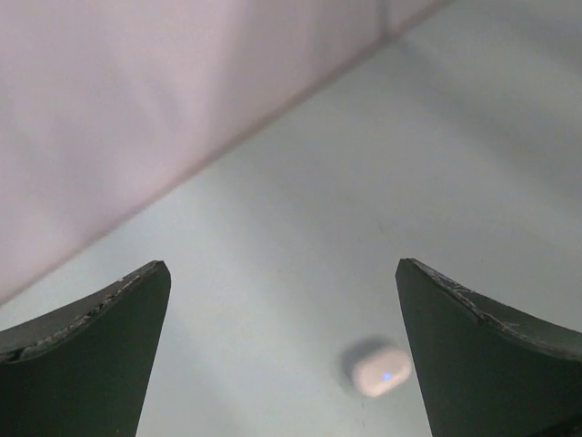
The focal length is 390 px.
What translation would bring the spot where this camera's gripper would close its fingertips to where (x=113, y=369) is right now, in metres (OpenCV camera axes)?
(-0.043, 0.020, -0.049)

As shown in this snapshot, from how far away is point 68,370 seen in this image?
0.262 feet

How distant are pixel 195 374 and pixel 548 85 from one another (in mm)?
630

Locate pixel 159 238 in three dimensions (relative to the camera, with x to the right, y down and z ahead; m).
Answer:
(-0.190, 0.028, 0.562)

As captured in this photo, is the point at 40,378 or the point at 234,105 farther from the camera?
the point at 234,105

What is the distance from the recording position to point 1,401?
0.06 meters

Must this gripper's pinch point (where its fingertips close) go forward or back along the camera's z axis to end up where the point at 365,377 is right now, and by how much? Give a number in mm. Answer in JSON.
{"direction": "forward", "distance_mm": 272}

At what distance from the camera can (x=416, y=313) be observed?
0.12 metres

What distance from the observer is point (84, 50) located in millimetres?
394

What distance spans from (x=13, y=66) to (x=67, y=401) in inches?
15.93

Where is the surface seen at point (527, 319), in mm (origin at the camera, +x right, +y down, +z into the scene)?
(56, 24, 93)

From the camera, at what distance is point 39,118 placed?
41.5cm

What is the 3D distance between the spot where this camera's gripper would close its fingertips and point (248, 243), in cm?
39.1

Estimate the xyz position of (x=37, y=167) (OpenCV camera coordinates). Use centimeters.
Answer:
(-29.7, -6.0, 45.2)

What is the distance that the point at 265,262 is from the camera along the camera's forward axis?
0.52 meters

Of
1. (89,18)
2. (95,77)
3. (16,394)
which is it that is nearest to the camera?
(16,394)

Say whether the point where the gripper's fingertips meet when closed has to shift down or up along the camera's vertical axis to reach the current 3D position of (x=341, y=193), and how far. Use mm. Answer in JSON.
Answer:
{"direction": "up", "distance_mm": 54}

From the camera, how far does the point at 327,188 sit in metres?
0.55

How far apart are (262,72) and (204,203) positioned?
20.5 centimetres

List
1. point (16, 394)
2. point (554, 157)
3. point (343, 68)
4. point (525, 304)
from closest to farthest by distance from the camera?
1. point (16, 394)
2. point (525, 304)
3. point (554, 157)
4. point (343, 68)

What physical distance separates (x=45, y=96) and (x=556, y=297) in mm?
602

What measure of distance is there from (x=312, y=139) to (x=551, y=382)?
55.0 centimetres

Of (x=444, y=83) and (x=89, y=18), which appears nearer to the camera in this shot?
(x=89, y=18)

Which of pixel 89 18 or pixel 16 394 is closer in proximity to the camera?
pixel 16 394

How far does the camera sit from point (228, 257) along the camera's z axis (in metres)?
0.53

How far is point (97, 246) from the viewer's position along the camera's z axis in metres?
0.57

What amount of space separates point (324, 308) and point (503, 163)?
0.31 meters
